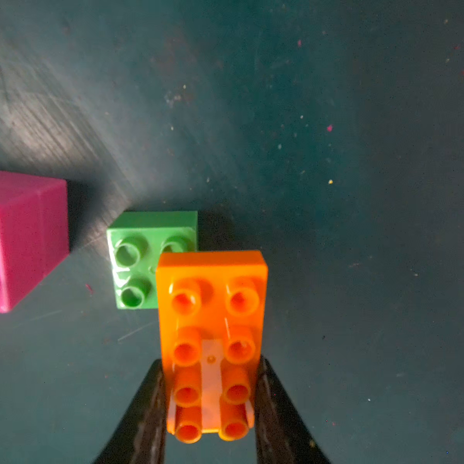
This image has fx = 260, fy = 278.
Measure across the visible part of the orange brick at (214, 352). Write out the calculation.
Physical size ≈ 6.1 cm
Opposite edges: (211, 251), (217, 432)
Size in pixels = √((217 − 211)² + (432 − 251)²) = 181 px
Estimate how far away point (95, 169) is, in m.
0.107
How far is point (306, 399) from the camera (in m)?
0.151
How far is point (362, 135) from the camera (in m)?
0.108
